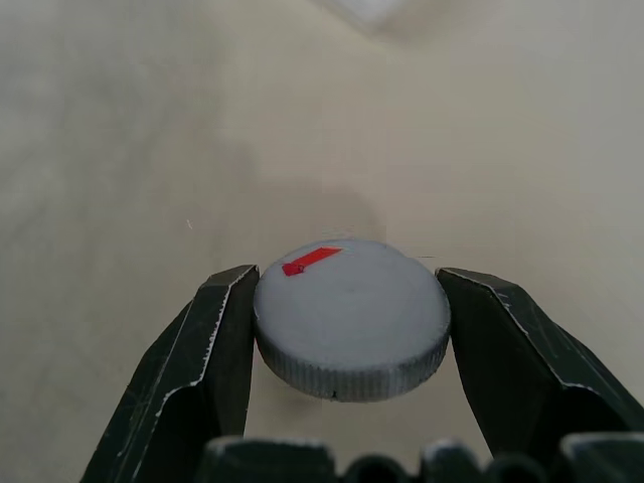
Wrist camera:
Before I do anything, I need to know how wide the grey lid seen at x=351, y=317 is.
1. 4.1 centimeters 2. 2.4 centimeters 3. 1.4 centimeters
1

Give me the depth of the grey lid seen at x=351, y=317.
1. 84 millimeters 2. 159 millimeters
1

